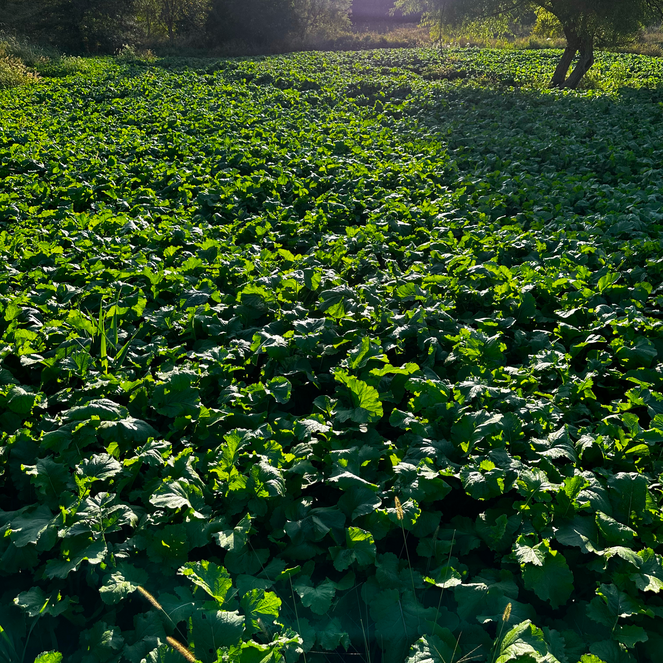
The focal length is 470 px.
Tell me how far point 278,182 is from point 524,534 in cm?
606

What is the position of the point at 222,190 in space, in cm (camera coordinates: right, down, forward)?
(-154, -199, 671)

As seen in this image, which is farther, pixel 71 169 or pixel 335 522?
pixel 71 169

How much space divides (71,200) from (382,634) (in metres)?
6.52

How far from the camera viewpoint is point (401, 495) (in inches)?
89.9

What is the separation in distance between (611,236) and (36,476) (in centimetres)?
561

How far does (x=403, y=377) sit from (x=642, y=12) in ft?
59.0

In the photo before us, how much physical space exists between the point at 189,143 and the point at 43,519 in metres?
8.38

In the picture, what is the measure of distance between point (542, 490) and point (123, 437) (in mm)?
2145

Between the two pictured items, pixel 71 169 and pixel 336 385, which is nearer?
pixel 336 385

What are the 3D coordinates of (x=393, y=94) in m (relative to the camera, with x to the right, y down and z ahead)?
(2.04, -7.78, 15.59)

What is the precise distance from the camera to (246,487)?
2219 millimetres

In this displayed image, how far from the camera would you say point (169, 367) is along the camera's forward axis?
3.16 meters

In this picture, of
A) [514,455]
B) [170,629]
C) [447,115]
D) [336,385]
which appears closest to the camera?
[170,629]

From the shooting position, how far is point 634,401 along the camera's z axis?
2719mm

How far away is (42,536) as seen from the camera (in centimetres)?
200

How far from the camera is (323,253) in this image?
187 inches

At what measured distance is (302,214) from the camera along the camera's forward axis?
6.43 meters

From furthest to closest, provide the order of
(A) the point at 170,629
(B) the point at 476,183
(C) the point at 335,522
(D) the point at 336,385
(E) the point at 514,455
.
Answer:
(B) the point at 476,183, (D) the point at 336,385, (E) the point at 514,455, (C) the point at 335,522, (A) the point at 170,629

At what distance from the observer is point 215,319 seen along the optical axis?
11.8 ft

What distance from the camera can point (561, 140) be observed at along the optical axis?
351 inches

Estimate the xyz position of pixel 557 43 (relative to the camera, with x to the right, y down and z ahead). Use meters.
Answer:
(15.37, -19.61, 32.22)

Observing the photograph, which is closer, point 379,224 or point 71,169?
point 379,224
